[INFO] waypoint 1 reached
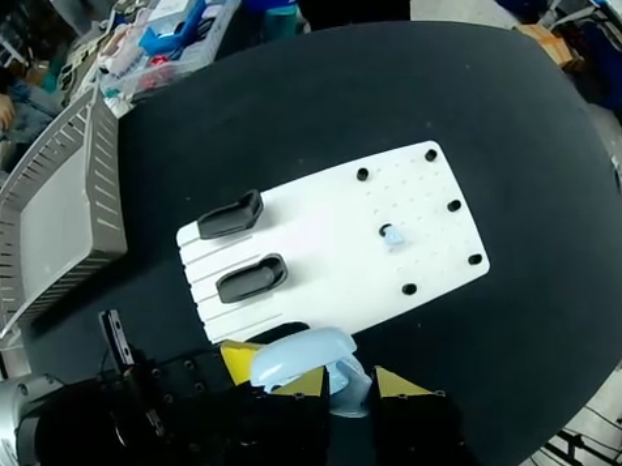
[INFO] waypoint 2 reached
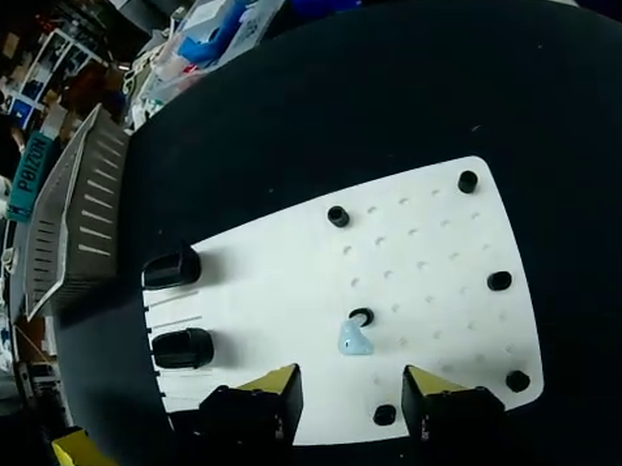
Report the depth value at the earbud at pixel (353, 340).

11.9 cm

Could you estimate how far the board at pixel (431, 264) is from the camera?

14.4 cm

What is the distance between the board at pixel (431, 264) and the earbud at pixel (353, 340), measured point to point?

6.4 cm

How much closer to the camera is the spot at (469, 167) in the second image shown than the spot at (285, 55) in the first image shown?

17.2 cm

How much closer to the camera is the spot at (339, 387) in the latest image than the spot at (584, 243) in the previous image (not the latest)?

10.9 cm

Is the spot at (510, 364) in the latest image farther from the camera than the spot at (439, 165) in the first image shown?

no

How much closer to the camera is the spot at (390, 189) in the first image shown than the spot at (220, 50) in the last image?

21.6 cm

